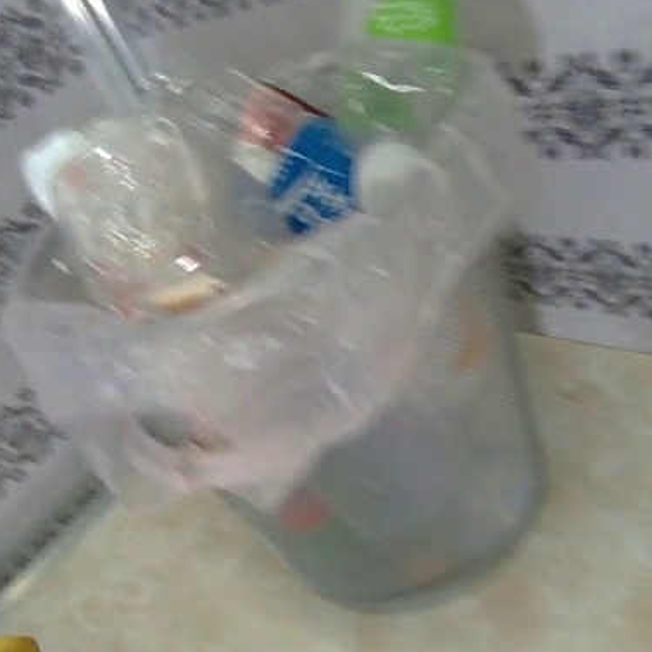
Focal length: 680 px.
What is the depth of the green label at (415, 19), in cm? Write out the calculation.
Real span ≈ 4.1 cm
Opposite edges: (368, 19), (456, 19)
Span in pixels = 456 - 368 = 88 px
Depth = focal length · real span / span in pixels = 680 · 4.1 / 88 = 31.7 cm
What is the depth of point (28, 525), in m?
0.704
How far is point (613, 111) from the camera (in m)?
0.420
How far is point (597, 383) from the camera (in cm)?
54.1
